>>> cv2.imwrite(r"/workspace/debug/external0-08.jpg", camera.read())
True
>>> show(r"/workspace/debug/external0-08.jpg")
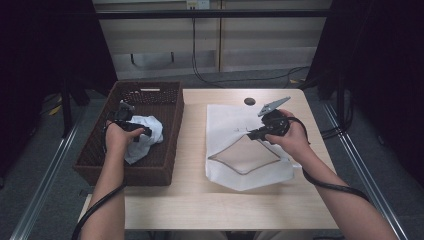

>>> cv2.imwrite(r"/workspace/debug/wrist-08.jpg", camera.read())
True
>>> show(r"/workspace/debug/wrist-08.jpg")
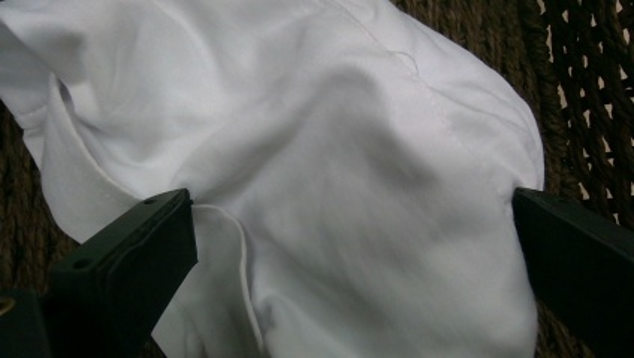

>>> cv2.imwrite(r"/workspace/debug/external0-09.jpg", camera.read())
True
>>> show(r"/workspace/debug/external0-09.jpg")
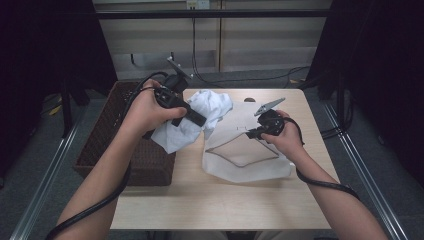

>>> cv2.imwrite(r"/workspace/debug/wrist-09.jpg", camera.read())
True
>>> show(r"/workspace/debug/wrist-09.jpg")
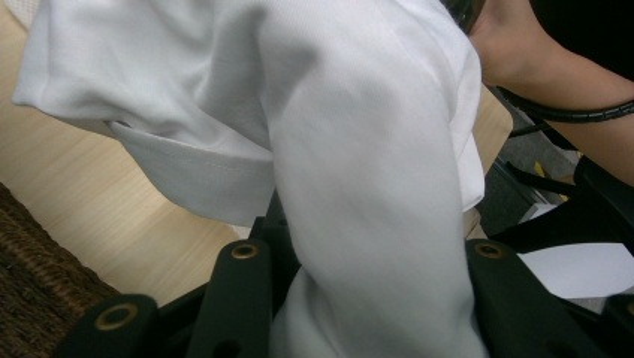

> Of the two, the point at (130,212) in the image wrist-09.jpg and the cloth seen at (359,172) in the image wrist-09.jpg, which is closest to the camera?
the cloth seen at (359,172) in the image wrist-09.jpg
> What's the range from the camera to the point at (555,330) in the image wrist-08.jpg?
141 millimeters
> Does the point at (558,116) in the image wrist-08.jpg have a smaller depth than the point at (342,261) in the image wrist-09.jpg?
nope
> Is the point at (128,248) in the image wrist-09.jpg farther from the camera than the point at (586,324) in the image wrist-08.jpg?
yep
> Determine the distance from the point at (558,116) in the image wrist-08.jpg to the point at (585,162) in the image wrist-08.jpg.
25 millimeters
